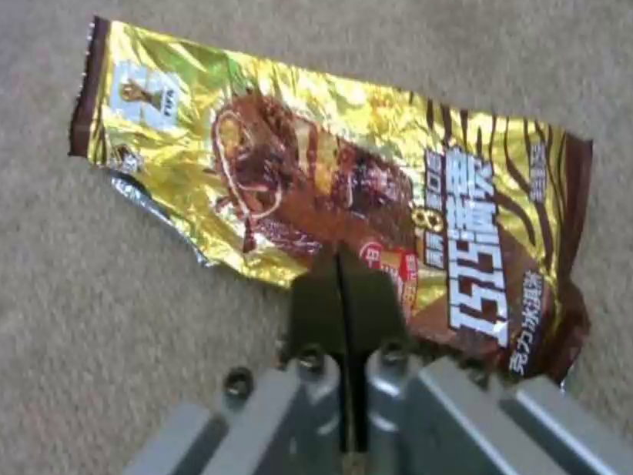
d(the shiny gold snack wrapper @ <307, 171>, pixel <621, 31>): 15.0 centimetres.
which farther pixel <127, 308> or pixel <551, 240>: Pixel <127, 308>.
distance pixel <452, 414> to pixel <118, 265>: 13.9 centimetres.
